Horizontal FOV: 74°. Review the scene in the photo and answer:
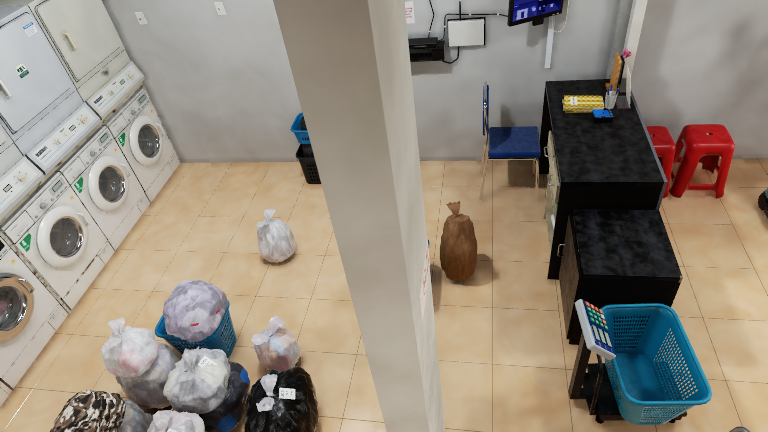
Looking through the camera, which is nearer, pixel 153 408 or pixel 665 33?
pixel 153 408

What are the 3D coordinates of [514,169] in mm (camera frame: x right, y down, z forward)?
(1125, -401, 4367)

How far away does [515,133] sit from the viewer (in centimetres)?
394.6

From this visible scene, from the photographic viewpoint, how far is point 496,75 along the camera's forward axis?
395.1 centimetres

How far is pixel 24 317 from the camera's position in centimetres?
332.9

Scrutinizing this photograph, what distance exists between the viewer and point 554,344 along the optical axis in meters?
3.076

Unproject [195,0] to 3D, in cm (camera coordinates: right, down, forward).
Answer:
(-145.7, -166.6, 391.7)

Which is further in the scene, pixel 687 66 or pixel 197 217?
pixel 197 217

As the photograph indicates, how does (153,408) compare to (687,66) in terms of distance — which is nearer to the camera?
(153,408)

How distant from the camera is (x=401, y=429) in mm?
1723

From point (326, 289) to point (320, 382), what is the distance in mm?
730

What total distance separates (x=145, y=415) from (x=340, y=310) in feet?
4.275

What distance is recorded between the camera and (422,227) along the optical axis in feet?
4.737

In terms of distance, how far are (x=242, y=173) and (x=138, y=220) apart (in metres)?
0.998

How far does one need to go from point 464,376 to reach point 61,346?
2.783 meters

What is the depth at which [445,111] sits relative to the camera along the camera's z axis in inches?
166.82

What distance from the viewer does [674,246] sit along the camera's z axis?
3522 mm

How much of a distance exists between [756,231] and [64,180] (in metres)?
4.928

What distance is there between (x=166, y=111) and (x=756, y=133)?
16.339ft

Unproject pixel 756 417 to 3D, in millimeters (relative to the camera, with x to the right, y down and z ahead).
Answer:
(1926, 1042, 2620)

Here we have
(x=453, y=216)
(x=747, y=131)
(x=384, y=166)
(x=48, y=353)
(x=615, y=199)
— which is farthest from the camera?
(x=747, y=131)

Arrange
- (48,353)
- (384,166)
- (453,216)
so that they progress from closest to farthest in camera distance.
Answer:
(384,166) < (453,216) < (48,353)

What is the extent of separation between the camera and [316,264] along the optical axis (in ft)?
12.535
